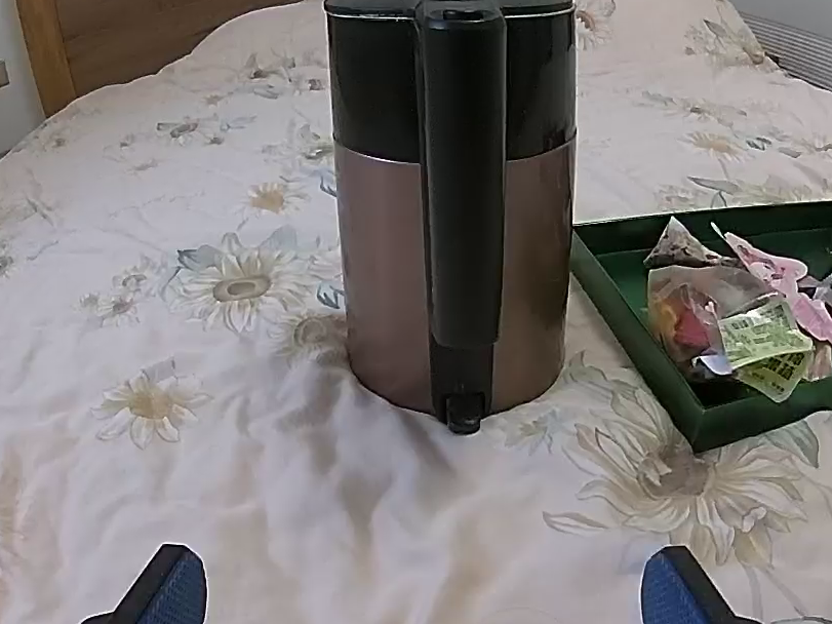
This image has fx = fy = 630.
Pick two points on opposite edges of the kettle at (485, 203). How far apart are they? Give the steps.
True span ≈ 12.8 cm
Endpoints: (337, 213), (572, 198)
Apparent span = √((572 - 337)² + (213 - 198)²) = 235 px
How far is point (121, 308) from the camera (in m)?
0.502
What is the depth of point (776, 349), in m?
0.286
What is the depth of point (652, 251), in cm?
45.7
